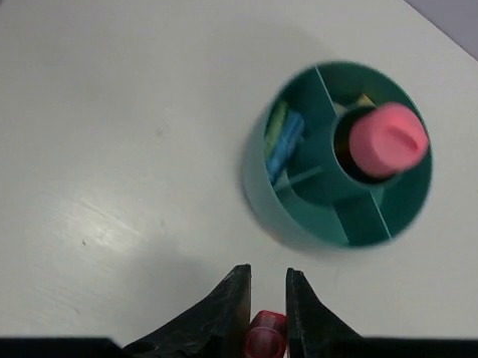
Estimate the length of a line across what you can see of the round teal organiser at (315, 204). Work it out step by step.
Actual span ≈ 15.6 cm
Opposite edges: (337, 62), (337, 246)
Apparent span = 246 − 62 = 184 px
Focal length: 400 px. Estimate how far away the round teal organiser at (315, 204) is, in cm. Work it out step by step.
Depth = focal length × actual span ÷ apparent span = 400 × 15.6 ÷ 184 = 33.9 cm
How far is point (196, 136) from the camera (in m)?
0.360
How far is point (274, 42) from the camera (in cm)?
39.2
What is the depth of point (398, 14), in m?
0.444
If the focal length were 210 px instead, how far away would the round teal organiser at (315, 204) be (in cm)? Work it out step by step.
Depth = focal length × actual span ÷ apparent span = 210 × 15.6 ÷ 184 = 17.8 cm
